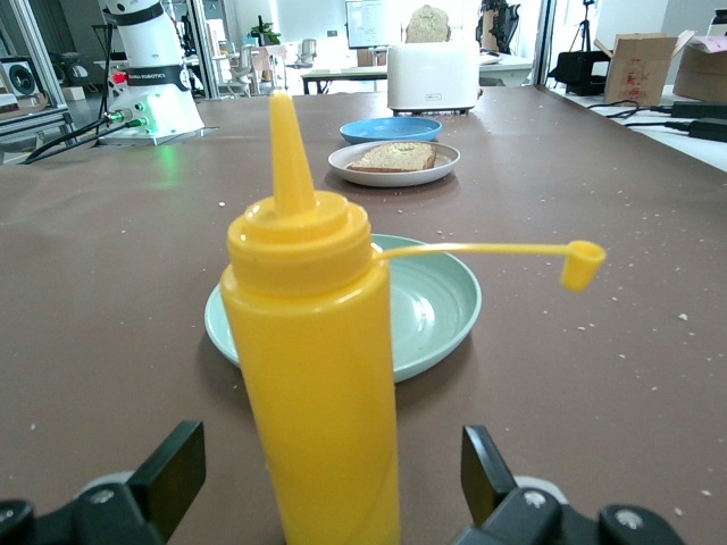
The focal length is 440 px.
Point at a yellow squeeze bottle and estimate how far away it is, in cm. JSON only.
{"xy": [303, 283], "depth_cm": 10.4}
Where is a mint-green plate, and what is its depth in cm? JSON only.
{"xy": [435, 290], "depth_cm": 34.8}
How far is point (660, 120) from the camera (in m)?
0.939
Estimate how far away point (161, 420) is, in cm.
25.5
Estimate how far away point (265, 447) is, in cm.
14.4
